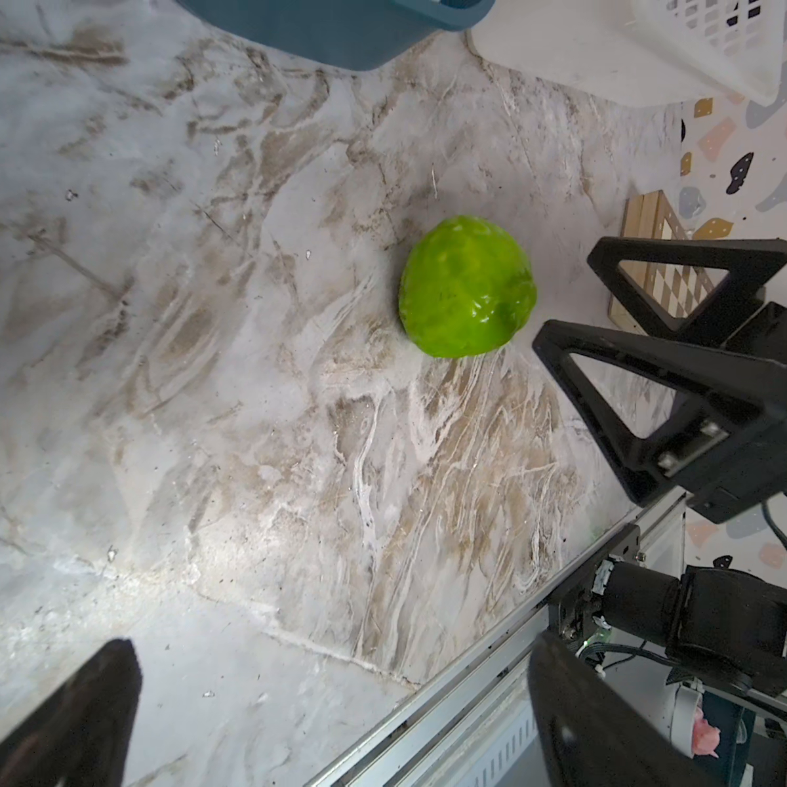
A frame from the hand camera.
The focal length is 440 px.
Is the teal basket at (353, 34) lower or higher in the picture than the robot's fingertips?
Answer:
higher
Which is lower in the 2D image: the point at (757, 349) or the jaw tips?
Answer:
the jaw tips
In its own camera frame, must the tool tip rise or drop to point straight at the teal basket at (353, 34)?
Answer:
up
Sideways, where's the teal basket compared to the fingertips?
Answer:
right by 0.8 cm
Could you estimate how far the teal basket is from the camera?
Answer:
18.7 cm
